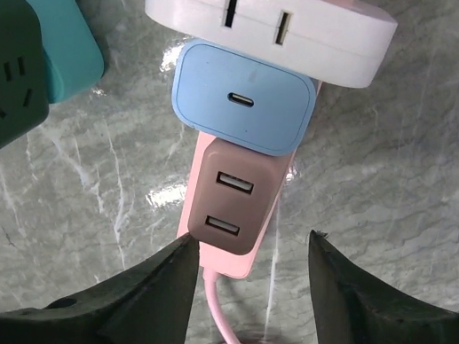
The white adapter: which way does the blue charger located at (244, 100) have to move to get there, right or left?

Right.

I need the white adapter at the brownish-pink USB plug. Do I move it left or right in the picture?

Left.

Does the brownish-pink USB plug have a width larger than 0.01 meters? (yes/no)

Yes.

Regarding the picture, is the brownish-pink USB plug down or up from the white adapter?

Down.

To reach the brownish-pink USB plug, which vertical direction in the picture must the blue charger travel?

Down.

